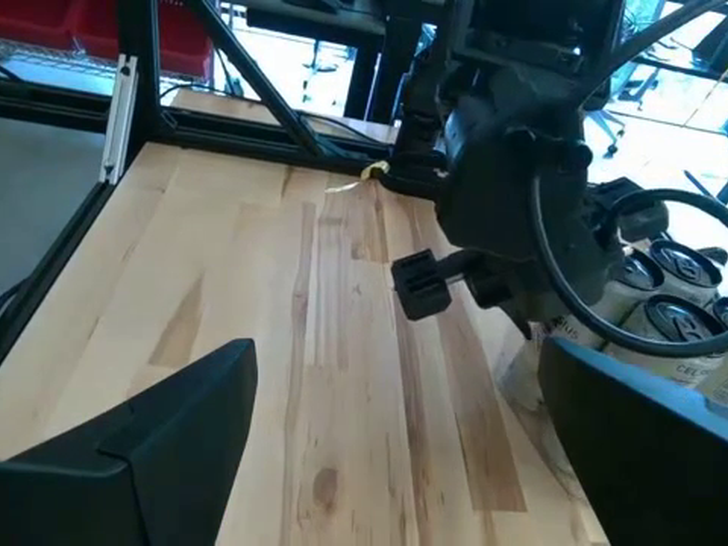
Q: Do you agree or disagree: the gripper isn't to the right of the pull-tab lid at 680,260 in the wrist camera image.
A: Agree
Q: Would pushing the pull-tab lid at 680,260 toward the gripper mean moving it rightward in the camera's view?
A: No
